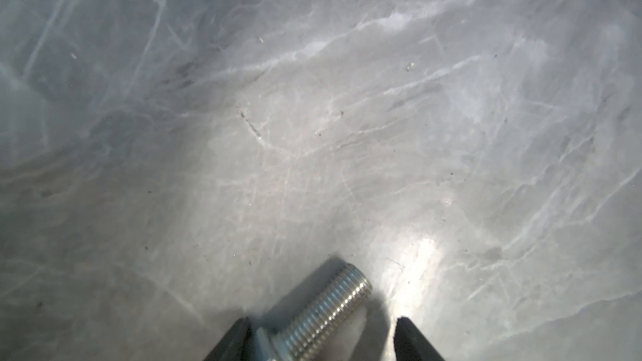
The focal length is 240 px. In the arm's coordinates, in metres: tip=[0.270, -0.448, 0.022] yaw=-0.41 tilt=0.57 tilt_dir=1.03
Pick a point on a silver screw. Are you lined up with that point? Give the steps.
Silver screw: at (282, 353)
Spot straight below the gripper: (322, 334)
Gap right in the picture ≈ -0.016 m
Gap up in the picture ≈ -0.001 m
Picture right, in the arm's axes = (cos(yaw), sin(yaw)) = (cos(-0.41), sin(-0.41)) = (0.917, -0.399)
Picture up, in the arm's axes = (-sin(yaw), cos(yaw)) = (0.399, 0.917)
Move = gap right × picture right + gap up × picture up = -0.016 × (0.917, -0.399) + (-0.001) × (0.399, 0.917) = (-0.015, 0.005) m
New position = tip + move = (0.270, -0.448) + (-0.015, 0.005) = (0.255, -0.443) m
Length of the move = √((-0.015)² + 0.005²) = 0.016 m
Lined up (within 0.02 m)? 0.016 < 0.02, so yes
